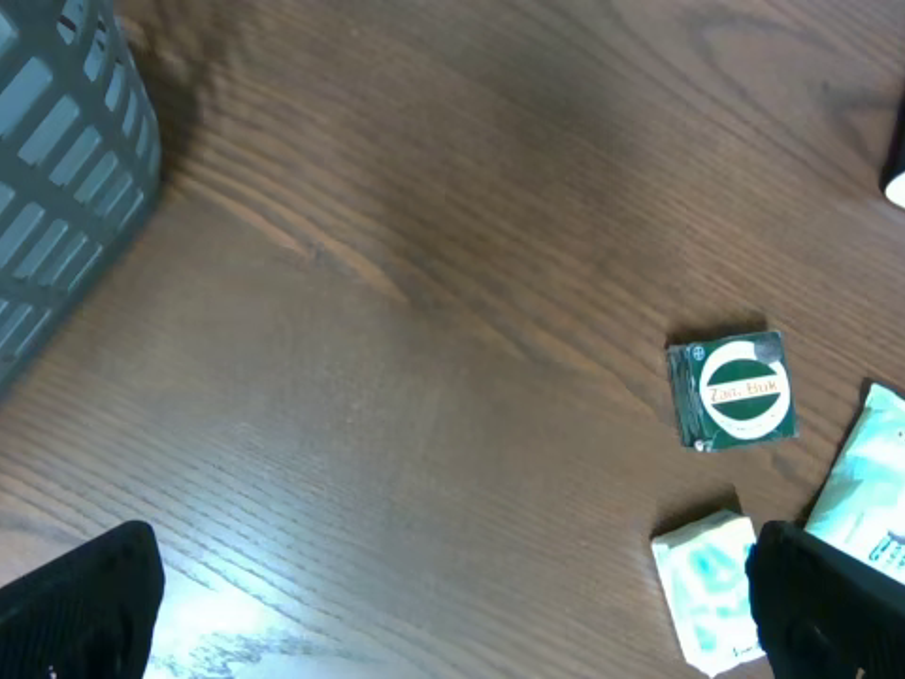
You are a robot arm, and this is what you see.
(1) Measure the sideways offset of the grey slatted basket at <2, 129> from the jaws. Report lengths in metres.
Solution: 0.133 to the left
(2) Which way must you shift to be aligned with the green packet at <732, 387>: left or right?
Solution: right
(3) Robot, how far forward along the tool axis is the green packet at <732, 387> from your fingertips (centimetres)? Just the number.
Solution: 22.8
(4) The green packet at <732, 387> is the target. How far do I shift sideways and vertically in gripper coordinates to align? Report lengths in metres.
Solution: 0.161 to the right / 0.104 down
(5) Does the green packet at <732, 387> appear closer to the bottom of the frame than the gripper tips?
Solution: no
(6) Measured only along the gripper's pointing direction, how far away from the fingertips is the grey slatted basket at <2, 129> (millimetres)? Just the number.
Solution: 120
